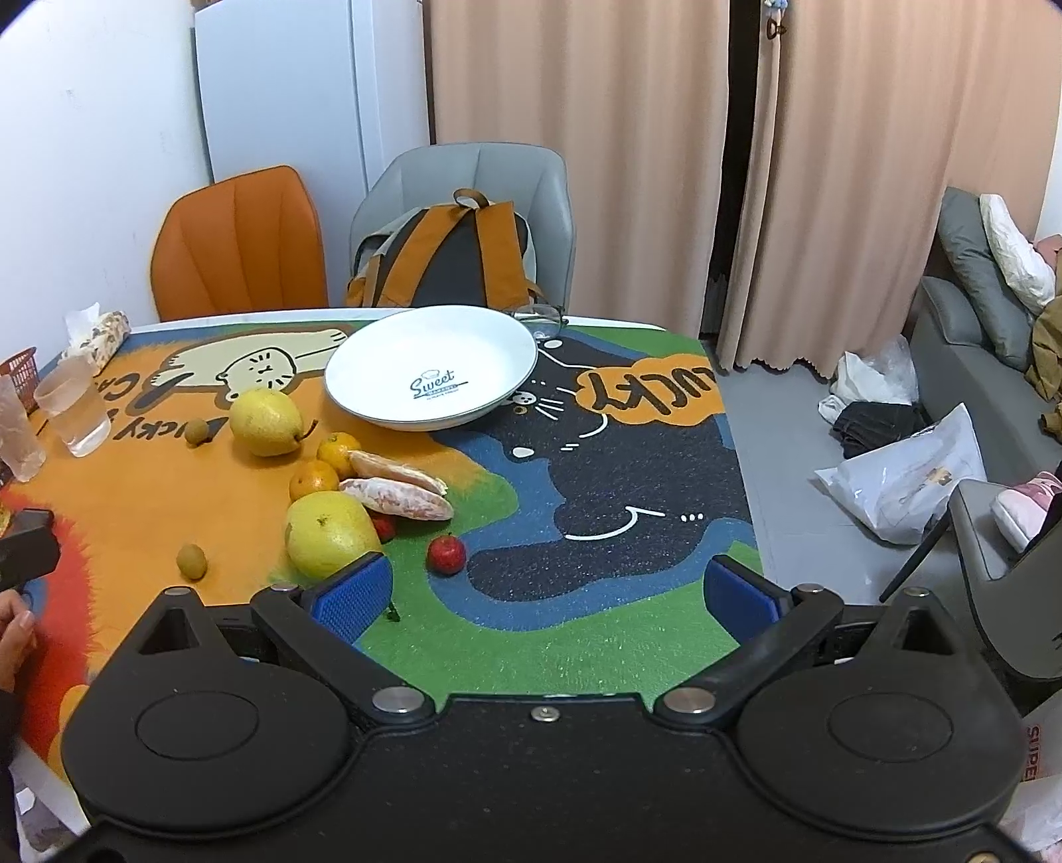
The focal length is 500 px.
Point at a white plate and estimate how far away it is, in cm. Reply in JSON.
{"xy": [437, 366], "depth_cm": 50.6}
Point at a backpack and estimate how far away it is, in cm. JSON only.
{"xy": [470, 249], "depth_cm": 82.0}
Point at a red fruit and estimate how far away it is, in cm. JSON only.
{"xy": [448, 555], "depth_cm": 31.9}
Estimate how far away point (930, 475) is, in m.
1.122
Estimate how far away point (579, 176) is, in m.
1.457
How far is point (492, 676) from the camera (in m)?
0.272
